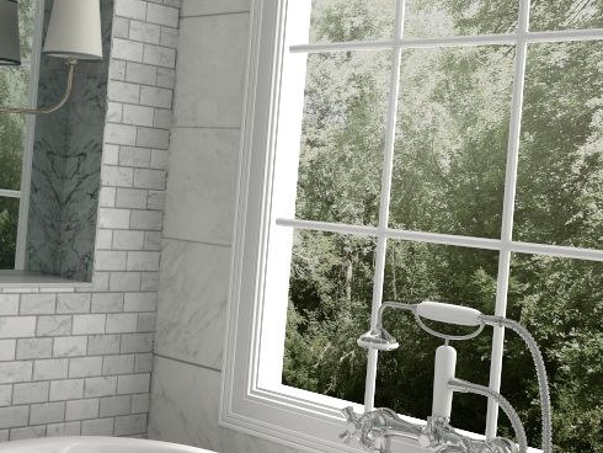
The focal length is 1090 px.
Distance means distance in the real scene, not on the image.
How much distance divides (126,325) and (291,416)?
66 cm

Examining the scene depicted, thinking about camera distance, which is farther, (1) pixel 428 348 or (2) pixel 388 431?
(1) pixel 428 348

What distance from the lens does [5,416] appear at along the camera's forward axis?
3.17m

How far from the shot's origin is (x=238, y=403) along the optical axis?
3.32m

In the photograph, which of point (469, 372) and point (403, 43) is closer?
point (403, 43)

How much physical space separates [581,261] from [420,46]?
5.53m

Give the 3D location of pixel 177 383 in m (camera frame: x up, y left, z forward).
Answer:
(-0.50, 0.40, 3.51)

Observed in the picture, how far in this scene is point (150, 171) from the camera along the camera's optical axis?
352 cm

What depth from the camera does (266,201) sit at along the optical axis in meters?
3.27

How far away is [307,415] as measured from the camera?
3.14m

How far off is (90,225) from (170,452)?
2.55ft

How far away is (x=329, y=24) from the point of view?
981 cm

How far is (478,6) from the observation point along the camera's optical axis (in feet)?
28.9

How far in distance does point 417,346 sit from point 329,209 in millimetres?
1477

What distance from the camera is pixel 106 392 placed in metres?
3.45

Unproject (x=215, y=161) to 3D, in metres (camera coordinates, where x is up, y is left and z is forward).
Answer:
(0.20, 0.27, 3.42)

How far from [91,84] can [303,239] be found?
21.6ft

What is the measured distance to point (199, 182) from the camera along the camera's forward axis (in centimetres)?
347

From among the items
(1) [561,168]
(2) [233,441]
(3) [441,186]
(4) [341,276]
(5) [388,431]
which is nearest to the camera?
(5) [388,431]

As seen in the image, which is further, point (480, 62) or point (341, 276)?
point (341, 276)

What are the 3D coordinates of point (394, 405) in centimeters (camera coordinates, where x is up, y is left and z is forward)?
(-148, -76, 923)

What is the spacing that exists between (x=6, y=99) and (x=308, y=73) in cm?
680

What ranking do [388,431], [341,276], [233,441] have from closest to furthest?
1. [388,431]
2. [233,441]
3. [341,276]
